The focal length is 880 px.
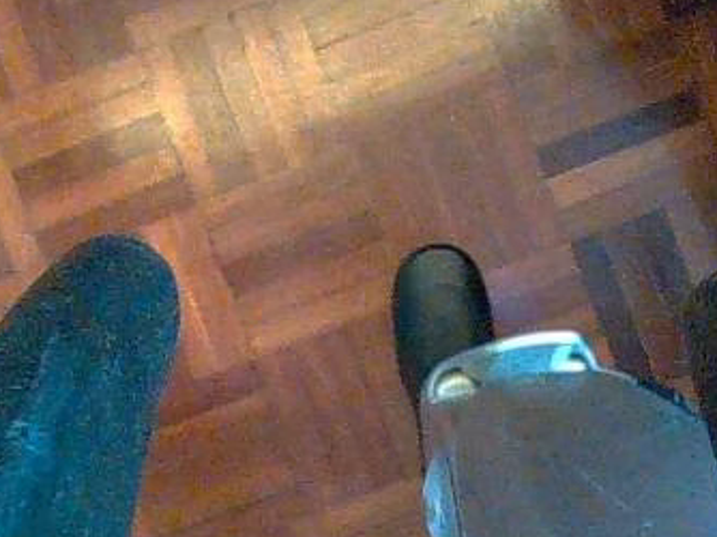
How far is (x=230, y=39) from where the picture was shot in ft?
2.087

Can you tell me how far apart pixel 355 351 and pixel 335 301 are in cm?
4.0

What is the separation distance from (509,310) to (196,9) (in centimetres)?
32.1

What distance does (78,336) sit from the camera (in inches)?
2.96

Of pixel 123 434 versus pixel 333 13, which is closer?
pixel 123 434

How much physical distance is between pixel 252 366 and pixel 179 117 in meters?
0.193

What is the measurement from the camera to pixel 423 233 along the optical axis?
64.1 centimetres

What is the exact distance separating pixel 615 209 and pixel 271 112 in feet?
0.864

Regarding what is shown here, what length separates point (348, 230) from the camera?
64.3 cm

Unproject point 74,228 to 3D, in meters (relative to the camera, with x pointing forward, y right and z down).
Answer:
(0.654, -0.215, -0.030)

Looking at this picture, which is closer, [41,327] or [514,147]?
[41,327]

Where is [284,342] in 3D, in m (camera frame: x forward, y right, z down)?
(0.652, -0.057, 0.055)

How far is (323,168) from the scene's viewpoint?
64.0 centimetres

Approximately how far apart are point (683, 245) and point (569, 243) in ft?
0.277

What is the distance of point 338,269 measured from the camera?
25.41 inches

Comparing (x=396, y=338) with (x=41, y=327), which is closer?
(x=41, y=327)

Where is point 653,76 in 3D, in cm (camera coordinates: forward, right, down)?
(63.0, 21.5, -14.1)

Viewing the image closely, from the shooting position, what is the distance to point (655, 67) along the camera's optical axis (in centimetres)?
63.0

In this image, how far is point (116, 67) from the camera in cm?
64.3

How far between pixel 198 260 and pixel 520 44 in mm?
286

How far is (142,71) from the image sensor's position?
642 mm
